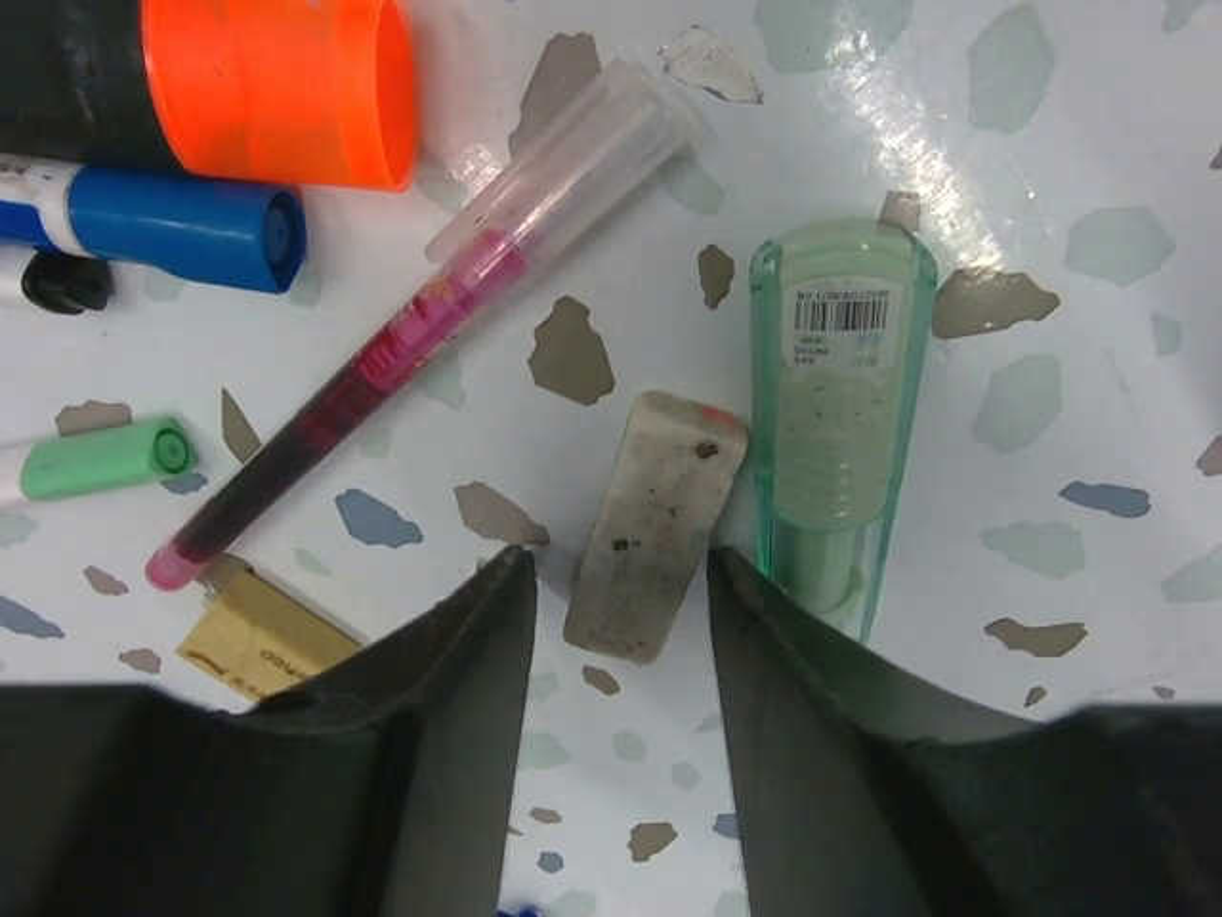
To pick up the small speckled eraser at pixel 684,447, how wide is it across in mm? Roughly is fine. about 20 millimeters
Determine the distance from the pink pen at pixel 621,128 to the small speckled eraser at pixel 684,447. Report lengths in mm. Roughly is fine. about 51 millimeters
